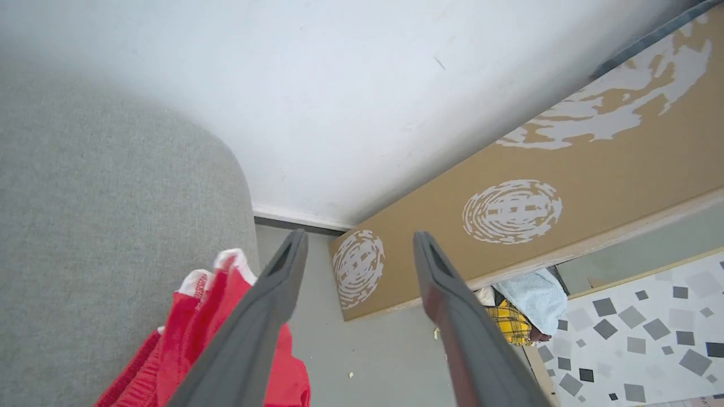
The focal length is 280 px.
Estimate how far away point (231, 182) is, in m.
0.35
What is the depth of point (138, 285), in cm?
21.2
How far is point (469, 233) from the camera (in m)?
0.54
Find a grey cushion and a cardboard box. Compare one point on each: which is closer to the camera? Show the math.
Grey cushion: pixel (126, 204), depth ≈ 23.4 cm
Cardboard box: pixel (594, 174), depth ≈ 41.7 cm
Depths: 23.4 < 41.7
Closer: grey cushion
